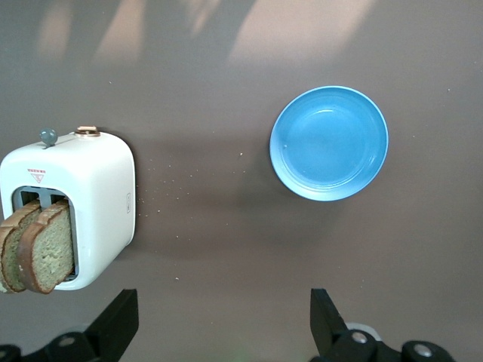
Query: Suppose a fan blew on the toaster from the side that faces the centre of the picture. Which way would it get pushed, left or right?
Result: Left
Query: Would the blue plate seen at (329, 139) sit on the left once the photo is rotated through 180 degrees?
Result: Yes
